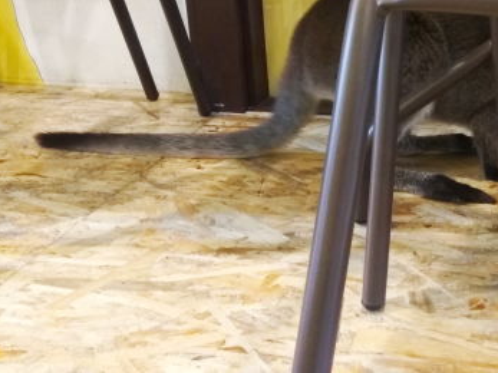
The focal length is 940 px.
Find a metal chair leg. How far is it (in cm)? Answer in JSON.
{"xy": [382, 167], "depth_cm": 89.0}
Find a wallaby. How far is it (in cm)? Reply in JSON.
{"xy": [416, 73], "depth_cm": 123.0}
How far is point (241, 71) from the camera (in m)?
1.489
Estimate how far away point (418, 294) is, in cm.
96.5
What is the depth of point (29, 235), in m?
1.086
